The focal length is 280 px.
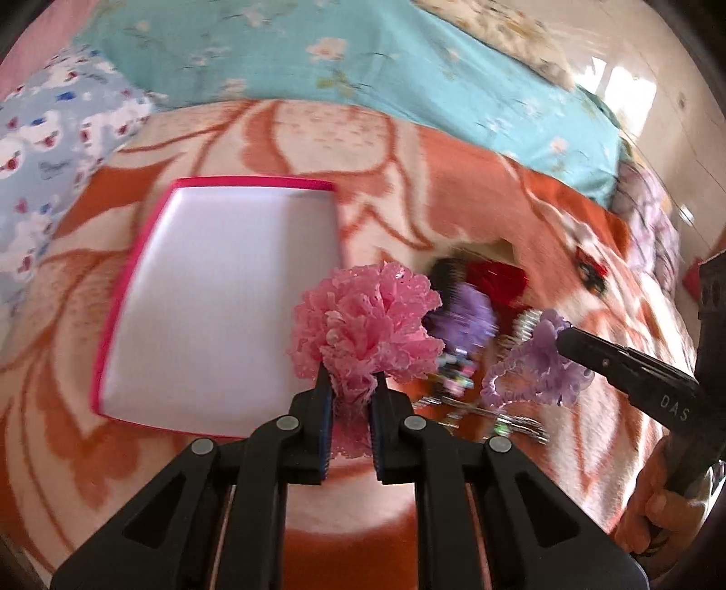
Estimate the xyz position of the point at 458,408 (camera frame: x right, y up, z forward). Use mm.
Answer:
(103, -106, 235)

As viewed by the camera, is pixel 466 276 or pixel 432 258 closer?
pixel 466 276

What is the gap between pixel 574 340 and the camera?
131mm

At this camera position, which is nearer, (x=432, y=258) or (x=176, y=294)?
(x=176, y=294)

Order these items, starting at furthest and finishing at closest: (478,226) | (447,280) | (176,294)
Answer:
(478,226) → (447,280) → (176,294)

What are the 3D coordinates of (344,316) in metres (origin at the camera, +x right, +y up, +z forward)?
(-0.002, -0.008, 0.114)

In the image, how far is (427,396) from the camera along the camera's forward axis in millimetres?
240

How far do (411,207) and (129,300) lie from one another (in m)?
0.381

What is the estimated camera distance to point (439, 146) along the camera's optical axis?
0.433 m

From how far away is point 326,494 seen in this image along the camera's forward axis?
0.160 metres

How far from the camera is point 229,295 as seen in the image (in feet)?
0.793

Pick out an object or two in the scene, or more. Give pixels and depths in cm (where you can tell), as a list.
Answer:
- blanket [454,191]: 42.5 cm
- red-rimmed white tray [218,300]: 23.6 cm
- pink lace flower [363,327]

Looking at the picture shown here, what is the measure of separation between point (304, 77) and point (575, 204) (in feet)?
2.242

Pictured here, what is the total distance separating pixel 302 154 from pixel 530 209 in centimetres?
43.2

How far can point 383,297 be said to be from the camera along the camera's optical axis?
0.401 feet

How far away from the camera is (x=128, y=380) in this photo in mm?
170

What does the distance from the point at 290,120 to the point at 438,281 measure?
1.138 ft

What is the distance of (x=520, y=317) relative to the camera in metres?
0.263
